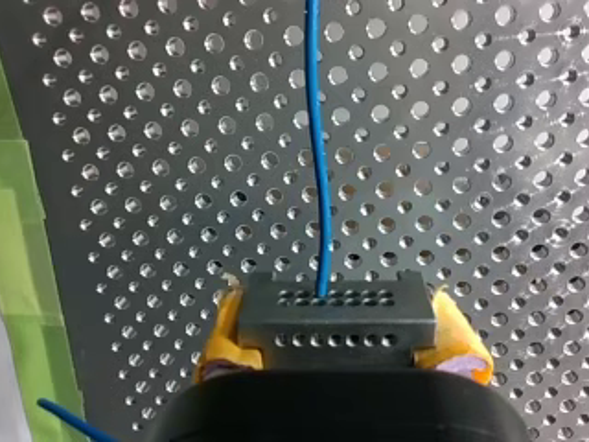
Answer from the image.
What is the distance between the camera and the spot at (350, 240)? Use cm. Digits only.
30.4

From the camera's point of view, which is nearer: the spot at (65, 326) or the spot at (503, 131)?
spot at (503, 131)

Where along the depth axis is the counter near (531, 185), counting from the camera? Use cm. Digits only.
28.1

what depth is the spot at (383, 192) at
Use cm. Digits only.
29.7

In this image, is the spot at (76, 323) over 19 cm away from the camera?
yep

